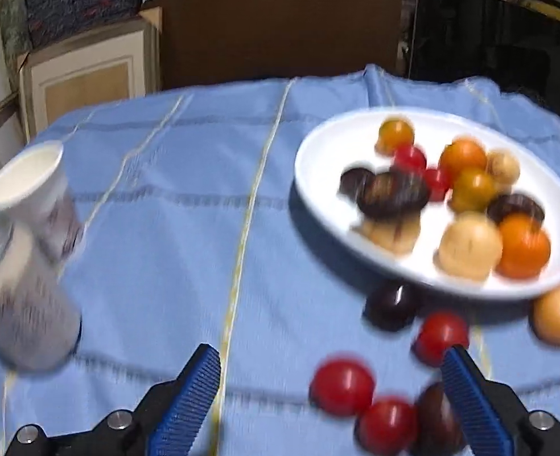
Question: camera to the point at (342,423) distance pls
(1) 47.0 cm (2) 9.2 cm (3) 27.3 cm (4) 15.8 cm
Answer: (4) 15.8 cm

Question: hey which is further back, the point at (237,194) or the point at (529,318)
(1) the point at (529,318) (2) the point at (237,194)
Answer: (2) the point at (237,194)

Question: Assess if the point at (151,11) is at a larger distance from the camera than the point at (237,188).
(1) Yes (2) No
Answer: (1) Yes

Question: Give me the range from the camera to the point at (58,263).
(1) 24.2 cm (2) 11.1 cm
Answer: (1) 24.2 cm

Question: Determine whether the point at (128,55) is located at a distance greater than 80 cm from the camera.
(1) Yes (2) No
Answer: (1) Yes

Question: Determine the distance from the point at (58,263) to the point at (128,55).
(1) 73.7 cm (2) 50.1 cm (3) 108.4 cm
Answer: (3) 108.4 cm

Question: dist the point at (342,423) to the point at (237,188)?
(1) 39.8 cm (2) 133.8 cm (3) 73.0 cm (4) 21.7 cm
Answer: (4) 21.7 cm

